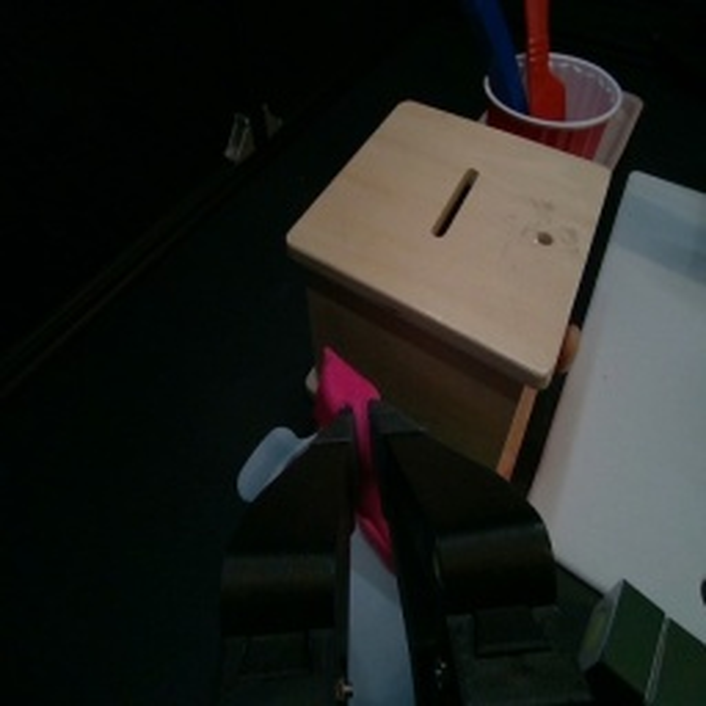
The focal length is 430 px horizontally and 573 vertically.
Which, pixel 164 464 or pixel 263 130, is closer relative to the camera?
pixel 164 464

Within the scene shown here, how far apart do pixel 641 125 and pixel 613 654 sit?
484 mm

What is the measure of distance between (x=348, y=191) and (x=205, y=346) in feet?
0.53

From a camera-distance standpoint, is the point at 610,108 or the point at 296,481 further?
the point at 610,108

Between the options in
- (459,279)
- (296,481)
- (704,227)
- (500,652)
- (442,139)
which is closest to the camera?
(500,652)

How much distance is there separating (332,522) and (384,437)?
3.9cm

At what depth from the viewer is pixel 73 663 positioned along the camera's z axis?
0.23m

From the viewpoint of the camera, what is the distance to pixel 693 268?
362mm

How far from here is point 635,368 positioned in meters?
0.31

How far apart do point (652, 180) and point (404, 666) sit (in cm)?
43.2

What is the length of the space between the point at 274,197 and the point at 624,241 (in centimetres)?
33.8

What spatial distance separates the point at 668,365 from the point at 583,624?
16.7cm

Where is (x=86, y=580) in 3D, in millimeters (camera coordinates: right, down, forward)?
(-160, 102, 256)

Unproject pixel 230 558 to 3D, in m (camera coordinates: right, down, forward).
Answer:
(-0.021, 0.026, 0.072)

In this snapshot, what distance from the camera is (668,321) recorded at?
33.1 cm

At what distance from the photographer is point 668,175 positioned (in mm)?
445

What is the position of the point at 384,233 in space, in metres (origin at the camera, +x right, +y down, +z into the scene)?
(0.018, -0.051, 0.241)

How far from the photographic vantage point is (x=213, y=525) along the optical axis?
270 millimetres

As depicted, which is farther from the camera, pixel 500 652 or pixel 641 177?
pixel 641 177

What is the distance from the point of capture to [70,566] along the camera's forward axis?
0.857 ft

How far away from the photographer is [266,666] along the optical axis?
0.07 meters

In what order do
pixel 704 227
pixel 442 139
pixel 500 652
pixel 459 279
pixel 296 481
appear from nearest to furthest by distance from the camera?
1. pixel 500 652
2. pixel 296 481
3. pixel 459 279
4. pixel 442 139
5. pixel 704 227

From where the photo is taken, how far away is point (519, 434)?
0.27 metres
